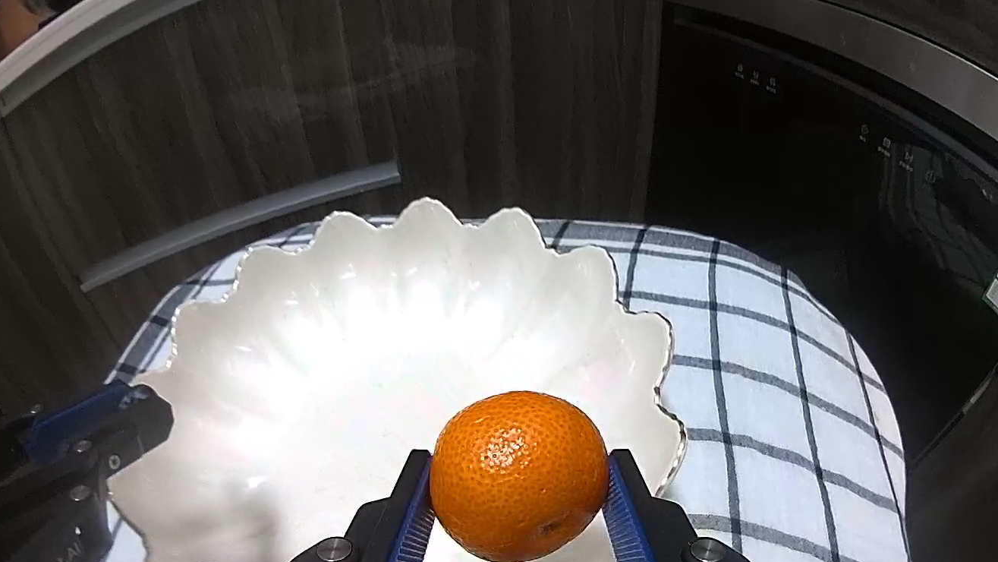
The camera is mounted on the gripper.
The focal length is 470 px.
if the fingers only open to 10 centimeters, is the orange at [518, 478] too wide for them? no
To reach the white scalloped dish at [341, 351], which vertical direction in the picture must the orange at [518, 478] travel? up
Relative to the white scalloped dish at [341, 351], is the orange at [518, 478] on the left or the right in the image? right
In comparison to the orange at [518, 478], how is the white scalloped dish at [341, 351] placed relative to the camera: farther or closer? farther
